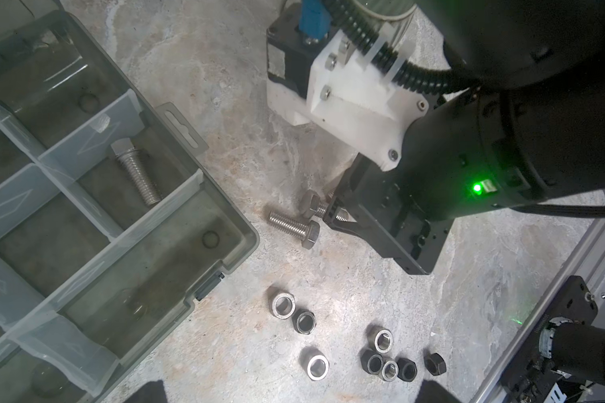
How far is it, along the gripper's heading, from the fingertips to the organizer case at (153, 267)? 13.6 centimetres.
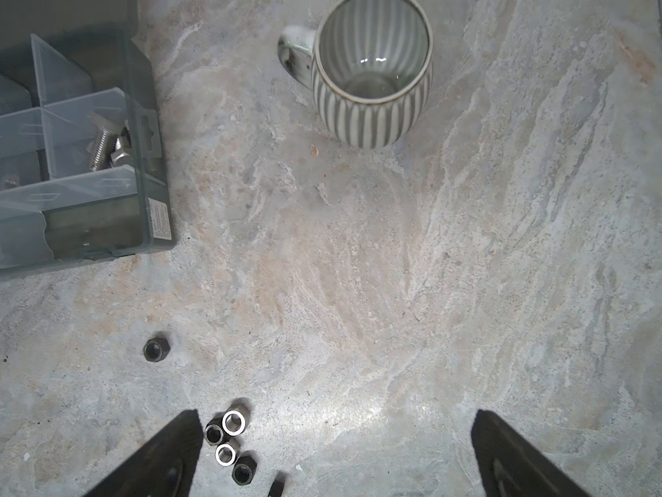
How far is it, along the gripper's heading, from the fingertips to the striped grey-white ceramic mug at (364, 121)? 18.2 centimetres.
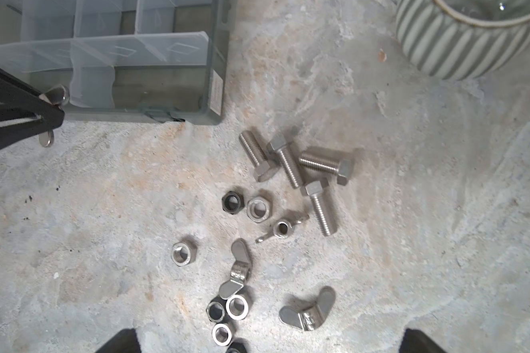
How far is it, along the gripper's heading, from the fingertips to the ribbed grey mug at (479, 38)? 13.6 centimetres.
